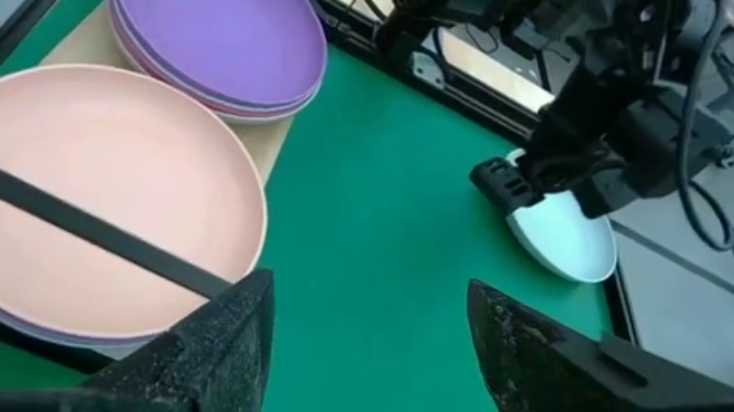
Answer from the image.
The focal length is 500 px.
**Question:** What is the forward (approach-axis) distance from the jaw tips to the purple plate seen at [214, 6]? Tell me briefly.
**Answer:** Around 0.373 m to go.

**Question:** Is the purple plate seen at [214, 6] sitting left or right of the fingertips? Answer in a sentence.
**Answer:** I'd say left.

**Question:** As viewed from the wrist camera, by how much is the purple plate seen at [214, 6] above or below the gripper's line? Answer in a sentence.
**Answer:** The purple plate seen at [214, 6] is 0.062 m up.

